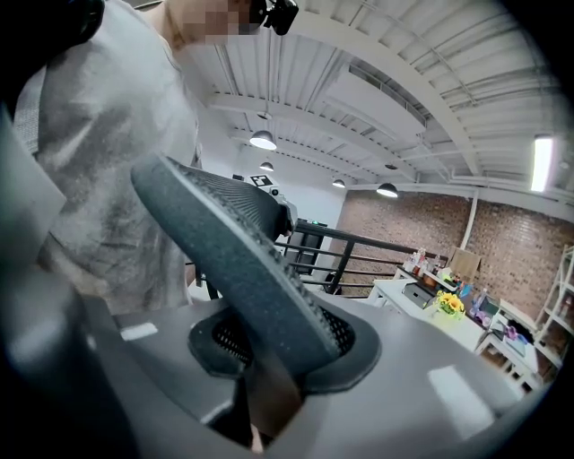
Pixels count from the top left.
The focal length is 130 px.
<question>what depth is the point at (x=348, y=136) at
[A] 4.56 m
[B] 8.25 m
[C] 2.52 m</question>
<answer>[C] 2.52 m</answer>
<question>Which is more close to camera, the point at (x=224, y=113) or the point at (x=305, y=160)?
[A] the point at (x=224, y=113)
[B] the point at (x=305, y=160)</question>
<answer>[A] the point at (x=224, y=113)</answer>
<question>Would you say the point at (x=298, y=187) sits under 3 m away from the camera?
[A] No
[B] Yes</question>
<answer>[A] No</answer>
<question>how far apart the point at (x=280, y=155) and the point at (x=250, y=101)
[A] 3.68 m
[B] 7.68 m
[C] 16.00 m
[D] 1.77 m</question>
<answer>[A] 3.68 m</answer>
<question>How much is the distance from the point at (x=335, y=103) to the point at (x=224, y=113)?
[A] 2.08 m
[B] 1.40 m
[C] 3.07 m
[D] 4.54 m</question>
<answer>[C] 3.07 m</answer>
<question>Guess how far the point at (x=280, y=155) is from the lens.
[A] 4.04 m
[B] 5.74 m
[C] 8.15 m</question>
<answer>[B] 5.74 m</answer>
